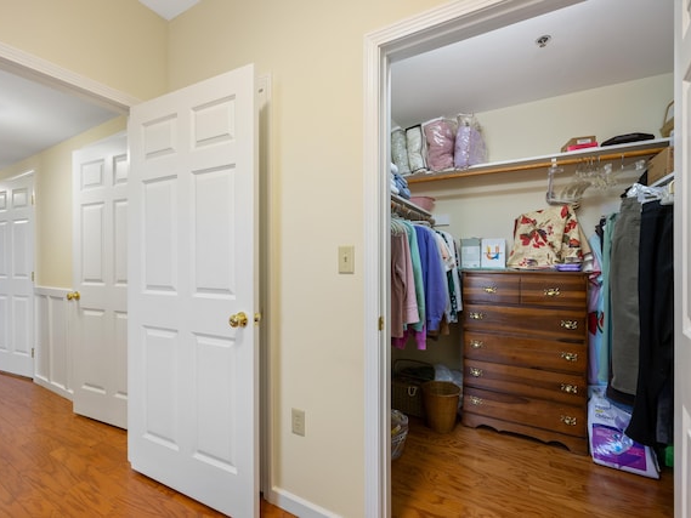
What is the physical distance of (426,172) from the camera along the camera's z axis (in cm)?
255

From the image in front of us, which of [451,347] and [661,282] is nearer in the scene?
[661,282]

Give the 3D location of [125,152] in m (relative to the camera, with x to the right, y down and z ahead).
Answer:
(-1.50, -0.73, 2.21)

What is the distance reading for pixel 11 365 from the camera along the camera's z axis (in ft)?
11.2

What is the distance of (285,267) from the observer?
1495 mm

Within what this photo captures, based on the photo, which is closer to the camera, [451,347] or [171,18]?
[171,18]

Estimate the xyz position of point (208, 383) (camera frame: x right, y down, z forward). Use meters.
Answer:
(-0.63, 0.57, 1.48)

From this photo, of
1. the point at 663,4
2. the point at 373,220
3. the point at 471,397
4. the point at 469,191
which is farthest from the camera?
the point at 469,191

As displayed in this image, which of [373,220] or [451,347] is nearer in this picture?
[373,220]

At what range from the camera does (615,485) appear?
167cm

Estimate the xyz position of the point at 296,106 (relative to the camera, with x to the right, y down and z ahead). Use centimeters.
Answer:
(-22, -70, 146)

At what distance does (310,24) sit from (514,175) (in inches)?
76.6

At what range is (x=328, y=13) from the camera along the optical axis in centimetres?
137

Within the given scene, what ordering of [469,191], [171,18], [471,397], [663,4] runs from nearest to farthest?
[663,4]
[171,18]
[471,397]
[469,191]

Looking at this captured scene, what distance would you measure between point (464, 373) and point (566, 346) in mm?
670

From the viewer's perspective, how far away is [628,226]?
1.68 metres

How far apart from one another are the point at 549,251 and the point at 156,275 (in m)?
2.50

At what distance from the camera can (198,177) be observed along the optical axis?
4.88 ft

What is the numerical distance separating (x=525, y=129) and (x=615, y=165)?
680 millimetres

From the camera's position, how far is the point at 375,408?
4.17 feet

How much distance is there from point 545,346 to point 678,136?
160 centimetres

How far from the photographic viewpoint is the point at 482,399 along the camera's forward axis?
7.28 ft

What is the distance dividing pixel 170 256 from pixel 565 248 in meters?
2.48
